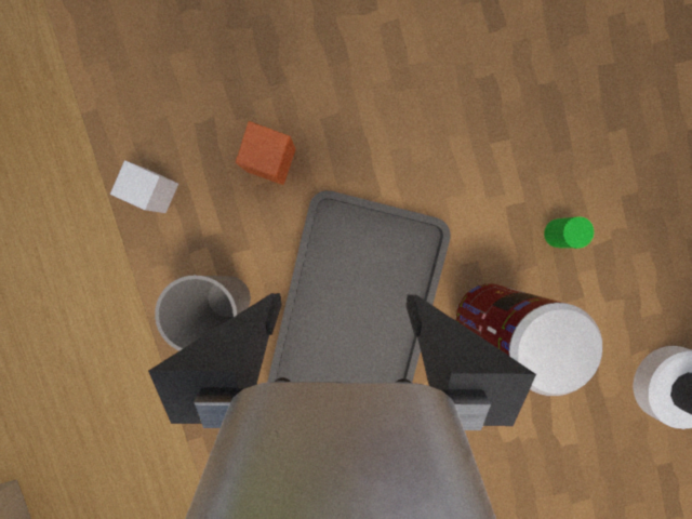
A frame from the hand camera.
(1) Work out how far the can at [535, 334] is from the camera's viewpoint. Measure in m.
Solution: 0.223 m
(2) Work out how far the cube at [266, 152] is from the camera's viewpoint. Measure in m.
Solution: 0.274 m
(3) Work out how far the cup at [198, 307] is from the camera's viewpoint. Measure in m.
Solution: 0.299 m
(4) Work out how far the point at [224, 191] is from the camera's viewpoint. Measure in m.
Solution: 0.315 m
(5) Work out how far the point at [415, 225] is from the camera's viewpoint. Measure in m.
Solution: 0.322 m
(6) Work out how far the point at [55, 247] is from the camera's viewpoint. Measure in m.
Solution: 1.105 m
